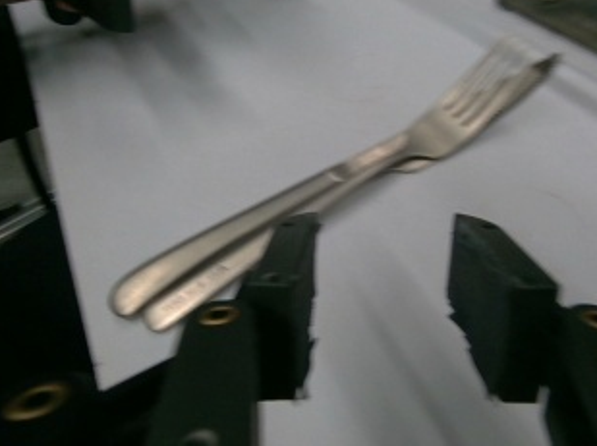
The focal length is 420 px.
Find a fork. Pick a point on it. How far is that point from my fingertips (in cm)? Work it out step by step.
Where the fingertips would meet: at (374, 238), depth ≈ 11.2 cm
Fork: at (443, 132), depth ≈ 19.0 cm
Forward = object depth − fingertip depth = 19.0 − 11.2 = 7.8 cm
Right of the fingertips ≈ 3.7 cm
Down from the fingertips ≈ -4.4 cm
Total distance = √(forward² + right² + down²) = √(7.8² + 3.7² + (-4.4)²) = 9.7 cm
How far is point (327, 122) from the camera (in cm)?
21.3
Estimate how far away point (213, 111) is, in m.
0.24
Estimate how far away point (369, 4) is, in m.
0.26
